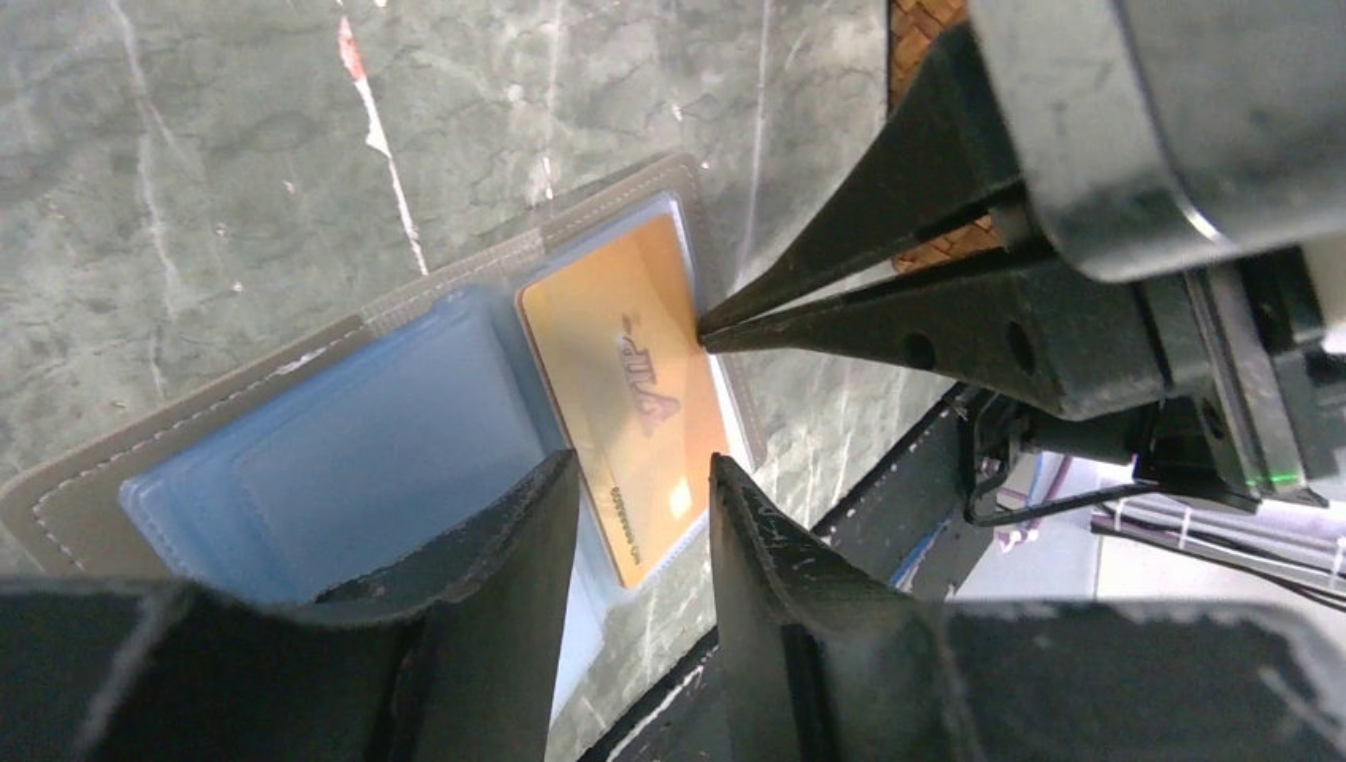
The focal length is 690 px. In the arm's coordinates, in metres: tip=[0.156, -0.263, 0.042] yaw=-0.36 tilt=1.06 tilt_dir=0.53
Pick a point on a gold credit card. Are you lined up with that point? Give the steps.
Gold credit card: pixel (610, 310)
Where the gripper would land if lowered straight down: (551, 442)
Gap right in the image ≈ 0.014 m
Gap up in the image ≈ 0.033 m
Image right, in the arm's axes = (cos(yaw), sin(yaw)) = (cos(-0.36), sin(-0.36)) = (0.936, -0.352)
Image up, in the arm's axes = (-sin(yaw), cos(yaw)) = (0.352, 0.936)
Move = gap right * image right + gap up * image up = 0.014 * (0.936, -0.352) + 0.033 * (0.352, 0.936) = (0.025, 0.026) m
Goal = tip + move = (0.156, -0.263) + (0.025, 0.026) = (0.181, -0.237) m
Distance to move = sqrt(0.025^2 + 0.026^2) = 0.036 m
Lined up (within 0.02 m)? 0.036 >= 0.02, so no
